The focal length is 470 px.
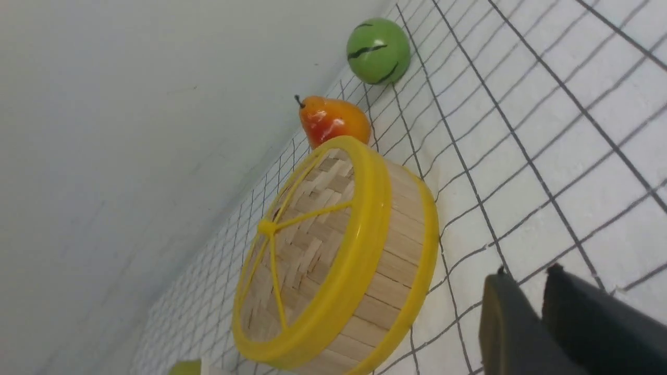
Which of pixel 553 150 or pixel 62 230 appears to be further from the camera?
pixel 62 230

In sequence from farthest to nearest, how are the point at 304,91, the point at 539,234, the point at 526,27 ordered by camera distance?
the point at 304,91 > the point at 526,27 > the point at 539,234

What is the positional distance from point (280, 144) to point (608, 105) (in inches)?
26.66

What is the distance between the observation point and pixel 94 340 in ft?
3.975

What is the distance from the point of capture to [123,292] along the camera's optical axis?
112.3 cm

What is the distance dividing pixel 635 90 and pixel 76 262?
1098mm

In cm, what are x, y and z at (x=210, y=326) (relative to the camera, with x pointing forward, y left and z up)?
(79.7, 22.4, -21.9)

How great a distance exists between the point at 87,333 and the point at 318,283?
3.510 feet

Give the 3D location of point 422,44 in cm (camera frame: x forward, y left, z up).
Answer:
(57.7, -9.6, 18.5)

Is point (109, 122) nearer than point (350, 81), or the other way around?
point (350, 81)

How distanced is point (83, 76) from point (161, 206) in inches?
11.79

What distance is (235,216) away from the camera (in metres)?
0.969

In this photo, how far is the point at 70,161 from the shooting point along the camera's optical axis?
0.892m

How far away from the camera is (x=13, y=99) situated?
803 mm

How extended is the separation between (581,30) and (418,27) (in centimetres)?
28.4

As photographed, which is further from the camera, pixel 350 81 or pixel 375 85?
pixel 350 81

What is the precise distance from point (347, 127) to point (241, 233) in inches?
15.84

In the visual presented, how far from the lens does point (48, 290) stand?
1093 mm

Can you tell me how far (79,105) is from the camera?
82.5 centimetres

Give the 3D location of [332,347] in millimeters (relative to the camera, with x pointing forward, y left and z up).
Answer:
(372, 9, -119)

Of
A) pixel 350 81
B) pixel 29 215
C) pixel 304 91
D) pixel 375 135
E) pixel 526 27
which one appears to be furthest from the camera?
pixel 29 215

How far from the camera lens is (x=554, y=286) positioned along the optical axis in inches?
4.02

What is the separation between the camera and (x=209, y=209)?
100.6 centimetres
